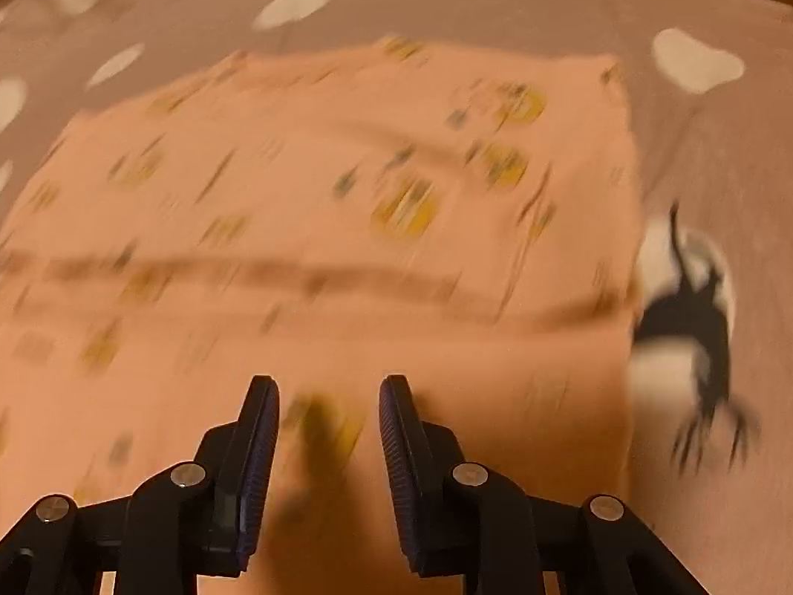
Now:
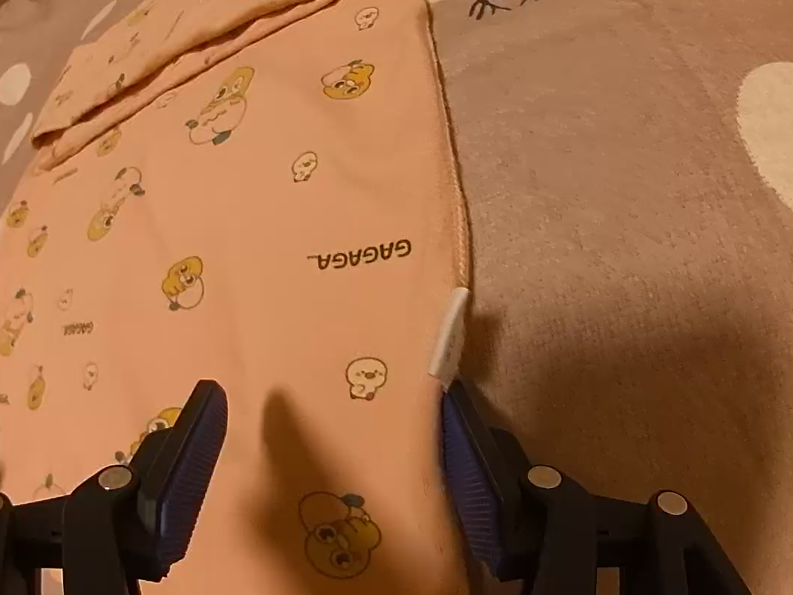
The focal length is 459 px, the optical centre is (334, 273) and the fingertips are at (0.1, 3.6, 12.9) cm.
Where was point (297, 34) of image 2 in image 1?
[438, 365]
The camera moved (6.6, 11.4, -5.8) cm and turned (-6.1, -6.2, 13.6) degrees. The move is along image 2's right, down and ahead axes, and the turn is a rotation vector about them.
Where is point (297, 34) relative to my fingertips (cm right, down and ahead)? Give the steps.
Same point in image 1: (438, 365)
Lens distortion: too large to triangulate
Estimated depth ≈ 19.2 cm
Right of the camera ≈ -1.7 cm
Down from the camera ≈ -11.1 cm
Offset = (right, down, depth) - fingertips = (-1.7, -11.1, 19.2) - (0.1, 3.6, 12.9) = (-1.8, -14.7, 6.3) cm
Between the fingers? no
